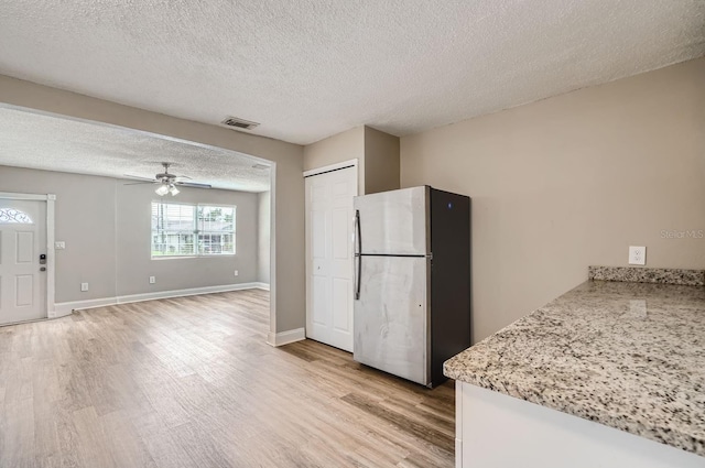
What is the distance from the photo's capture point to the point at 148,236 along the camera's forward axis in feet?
21.8

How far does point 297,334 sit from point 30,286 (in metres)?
4.66

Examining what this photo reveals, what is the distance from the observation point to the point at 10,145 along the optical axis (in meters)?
4.08

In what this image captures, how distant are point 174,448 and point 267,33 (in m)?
2.50

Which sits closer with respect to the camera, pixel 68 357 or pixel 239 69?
pixel 239 69

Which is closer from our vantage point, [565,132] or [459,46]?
[459,46]

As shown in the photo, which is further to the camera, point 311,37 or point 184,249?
point 184,249

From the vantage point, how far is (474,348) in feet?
3.05

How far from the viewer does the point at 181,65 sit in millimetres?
2242

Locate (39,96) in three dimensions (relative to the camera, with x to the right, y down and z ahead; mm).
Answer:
(-2378, -1045, 2484)

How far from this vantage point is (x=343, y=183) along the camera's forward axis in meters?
3.68

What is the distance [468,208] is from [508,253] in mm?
555

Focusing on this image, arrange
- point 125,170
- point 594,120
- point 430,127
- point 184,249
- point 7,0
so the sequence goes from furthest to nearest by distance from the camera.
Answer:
point 184,249, point 125,170, point 430,127, point 594,120, point 7,0

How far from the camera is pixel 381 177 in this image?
11.7 feet

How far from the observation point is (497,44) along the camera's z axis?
199 centimetres

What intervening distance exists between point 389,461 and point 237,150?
3215 mm

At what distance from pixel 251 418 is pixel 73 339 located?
11.1ft

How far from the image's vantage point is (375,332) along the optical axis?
118 inches

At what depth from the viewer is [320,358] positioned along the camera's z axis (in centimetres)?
342

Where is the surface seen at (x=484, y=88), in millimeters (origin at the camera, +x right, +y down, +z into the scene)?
(1033, -1141, 2568)

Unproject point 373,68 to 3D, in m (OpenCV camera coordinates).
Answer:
(0.15, -1.15, 2.28)

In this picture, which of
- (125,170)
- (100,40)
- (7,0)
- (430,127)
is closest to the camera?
(7,0)

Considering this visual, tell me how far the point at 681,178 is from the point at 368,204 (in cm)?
223
